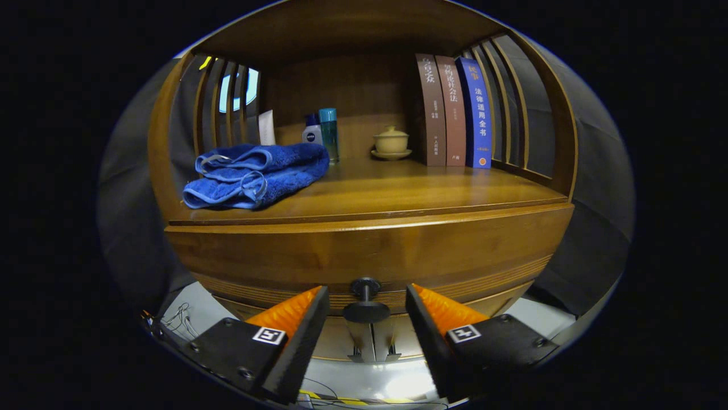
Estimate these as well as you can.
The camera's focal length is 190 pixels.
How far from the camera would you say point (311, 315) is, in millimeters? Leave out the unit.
91

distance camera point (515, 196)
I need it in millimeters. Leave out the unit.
148

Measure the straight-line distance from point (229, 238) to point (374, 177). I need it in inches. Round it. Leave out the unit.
7

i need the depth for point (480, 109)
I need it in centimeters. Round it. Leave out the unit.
23

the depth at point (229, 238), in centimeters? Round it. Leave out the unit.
13

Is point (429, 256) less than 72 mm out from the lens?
No

